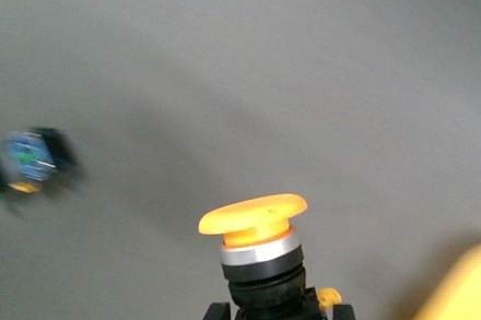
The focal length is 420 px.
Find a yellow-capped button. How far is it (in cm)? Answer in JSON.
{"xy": [255, 221], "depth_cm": 14.4}
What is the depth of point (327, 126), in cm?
31.7
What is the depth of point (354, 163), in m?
0.319
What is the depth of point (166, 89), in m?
0.324
